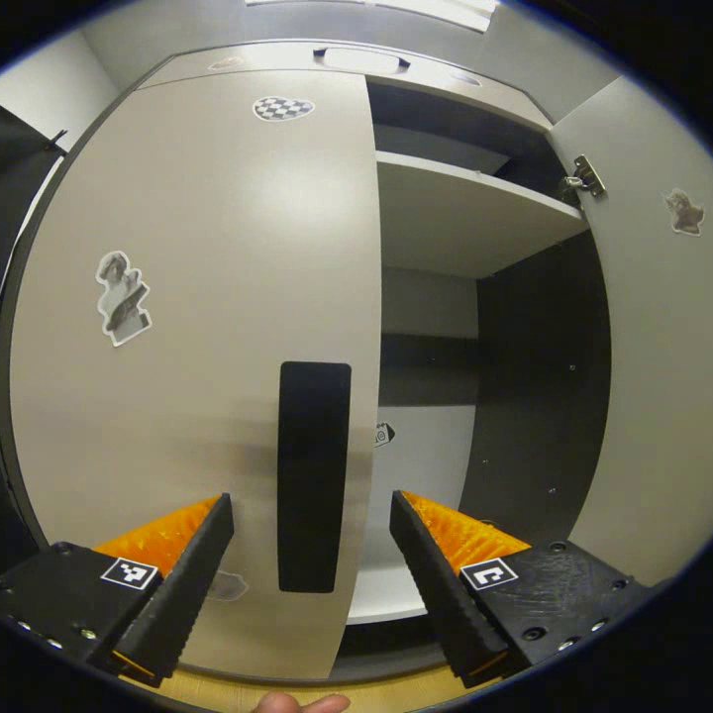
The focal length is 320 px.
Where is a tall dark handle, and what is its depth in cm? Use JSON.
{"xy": [314, 474], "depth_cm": 12.8}
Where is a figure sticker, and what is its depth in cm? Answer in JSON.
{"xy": [124, 297], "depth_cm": 15.3}
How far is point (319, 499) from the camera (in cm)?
12.8
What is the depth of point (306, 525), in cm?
12.8
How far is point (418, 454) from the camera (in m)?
0.478
